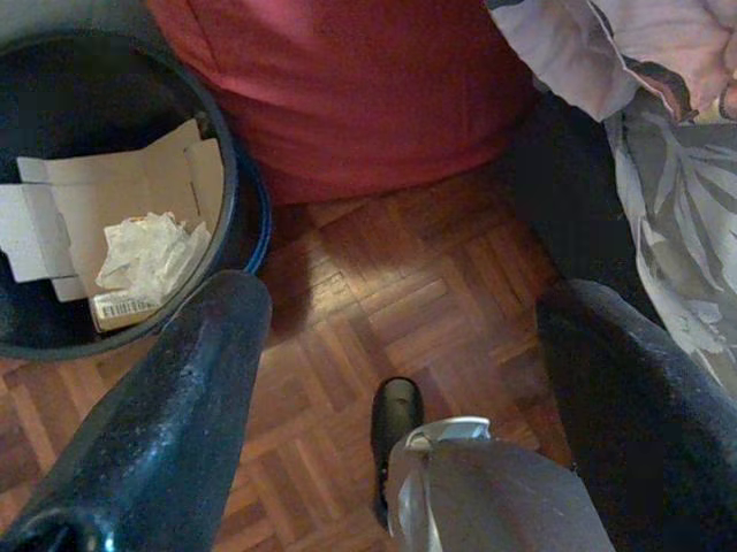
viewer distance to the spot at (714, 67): 27.2 cm
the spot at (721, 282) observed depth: 38.4 cm
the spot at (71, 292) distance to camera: 51.7 cm
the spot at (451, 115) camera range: 54.5 cm
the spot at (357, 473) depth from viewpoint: 62.5 cm
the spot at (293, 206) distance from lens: 67.3 cm
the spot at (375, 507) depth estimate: 61.7 cm
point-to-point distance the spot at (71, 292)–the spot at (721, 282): 64.2 cm
